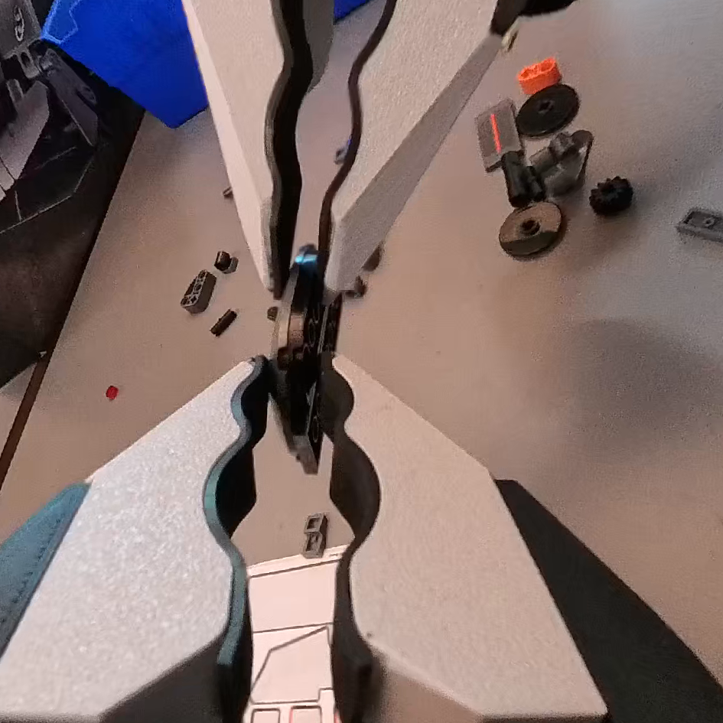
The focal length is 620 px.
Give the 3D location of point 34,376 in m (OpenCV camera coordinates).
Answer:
(-0.244, 0.014, 0.433)

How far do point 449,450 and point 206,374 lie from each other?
239mm

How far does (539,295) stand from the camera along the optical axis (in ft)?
0.773

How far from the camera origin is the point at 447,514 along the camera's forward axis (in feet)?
0.290

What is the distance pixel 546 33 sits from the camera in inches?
11.71

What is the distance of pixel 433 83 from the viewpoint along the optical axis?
0.127 meters

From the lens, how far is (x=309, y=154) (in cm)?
35.8

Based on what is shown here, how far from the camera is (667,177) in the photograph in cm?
23.1

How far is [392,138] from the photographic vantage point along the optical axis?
5.17 inches

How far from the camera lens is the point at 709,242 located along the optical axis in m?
0.212

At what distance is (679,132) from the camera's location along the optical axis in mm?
237

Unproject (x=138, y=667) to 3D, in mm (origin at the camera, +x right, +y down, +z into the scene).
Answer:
(-25, 34, 62)

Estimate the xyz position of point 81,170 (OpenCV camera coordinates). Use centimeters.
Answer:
(-21.9, -14.4, 47.3)
